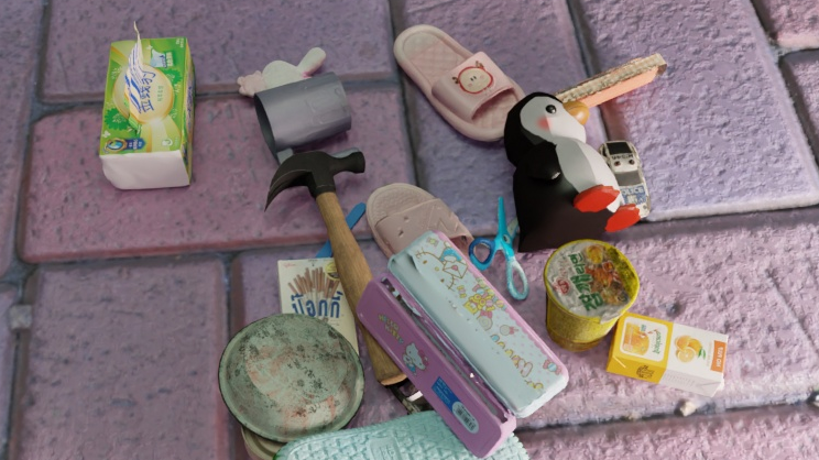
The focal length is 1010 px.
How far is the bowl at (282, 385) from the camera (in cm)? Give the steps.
Edge pixels: (218, 378), (364, 378)
Physical size across the line of sight ≈ 15.3 cm
Apparent size = 364 - 218 = 146 px
Distance from the camera = focal length * physical size / apparent size = 1010 * 15.3 / 146 = 105.8 cm
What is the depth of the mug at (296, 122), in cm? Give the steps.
Edge pixels: (261, 130), (346, 94)
Physical size across the line of sight ≈ 11.7 cm
Apparent size = sqrt((346 - 261)^2 + (130 - 94)^2) = 92 px
Distance from the camera = focal length * physical size / apparent size = 1010 * 11.7 / 92 = 128.4 cm
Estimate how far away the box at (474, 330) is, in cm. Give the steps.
Edge pixels: (389, 258), (531, 414)
Physical size across the line of sight ≈ 21.3 cm
Apparent size = sqrt((531 - 389)^2 + (414 - 258)^2) = 211 px
Distance from the camera = focal length * physical size / apparent size = 1010 * 21.3 / 211 = 102.0 cm
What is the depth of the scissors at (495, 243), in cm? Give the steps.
Edge pixels: (497, 198), (525, 299)
Physical size across the line of sight ≈ 12.2 cm
Apparent size = sqrt((525 - 497)^2 + (299 - 198)^2) = 105 px
Distance from the camera = focal length * physical size / apparent size = 1010 * 12.2 / 105 = 117.4 cm
